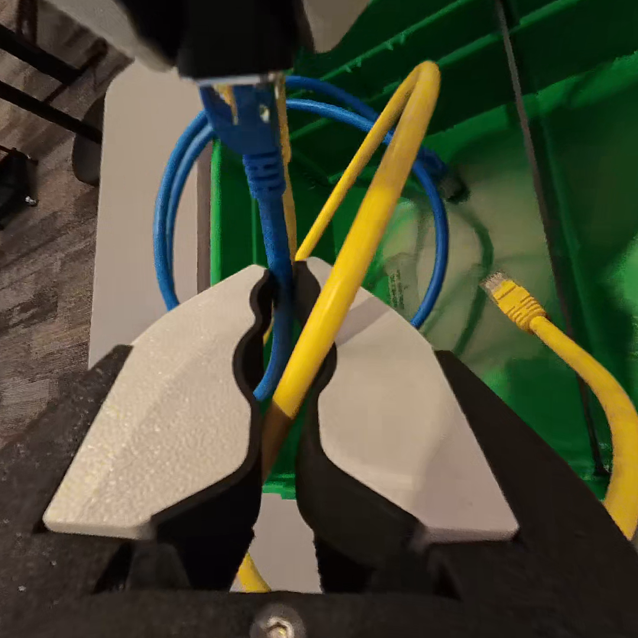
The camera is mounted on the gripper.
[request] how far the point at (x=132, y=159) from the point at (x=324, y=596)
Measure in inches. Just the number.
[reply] 19.9
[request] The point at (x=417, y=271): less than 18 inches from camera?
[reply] Yes
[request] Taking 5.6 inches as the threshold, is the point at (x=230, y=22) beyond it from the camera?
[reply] No
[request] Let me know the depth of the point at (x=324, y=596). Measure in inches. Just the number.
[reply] 2.1
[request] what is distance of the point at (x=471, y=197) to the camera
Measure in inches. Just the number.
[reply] 10.8
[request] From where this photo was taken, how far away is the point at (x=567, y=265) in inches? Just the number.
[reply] 9.5
